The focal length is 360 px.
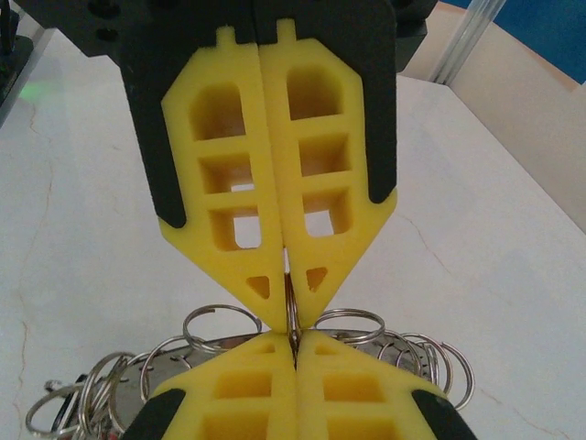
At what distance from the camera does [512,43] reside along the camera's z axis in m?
0.664

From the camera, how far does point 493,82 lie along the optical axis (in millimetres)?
699

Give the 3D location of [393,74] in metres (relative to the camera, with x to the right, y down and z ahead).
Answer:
(0.020, -0.028, 0.070)

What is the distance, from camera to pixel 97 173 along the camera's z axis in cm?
32.0

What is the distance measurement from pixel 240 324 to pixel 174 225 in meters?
0.202

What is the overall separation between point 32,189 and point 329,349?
1.011ft

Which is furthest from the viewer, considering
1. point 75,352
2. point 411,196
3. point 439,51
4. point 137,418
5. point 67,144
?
point 439,51

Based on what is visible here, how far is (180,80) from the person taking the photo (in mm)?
68

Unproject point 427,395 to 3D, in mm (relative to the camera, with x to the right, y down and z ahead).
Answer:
(24, 30, 62)

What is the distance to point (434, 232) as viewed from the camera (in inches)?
15.92

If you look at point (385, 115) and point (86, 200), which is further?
point (86, 200)

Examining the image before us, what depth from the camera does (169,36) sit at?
0.216 feet

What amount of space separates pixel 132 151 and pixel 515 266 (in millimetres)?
431

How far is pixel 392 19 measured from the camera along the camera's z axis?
67mm

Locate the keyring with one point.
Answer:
(352,321)

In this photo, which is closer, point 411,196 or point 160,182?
point 160,182

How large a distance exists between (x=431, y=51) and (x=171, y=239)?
85.1 centimetres

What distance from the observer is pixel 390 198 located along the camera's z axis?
0.254 feet
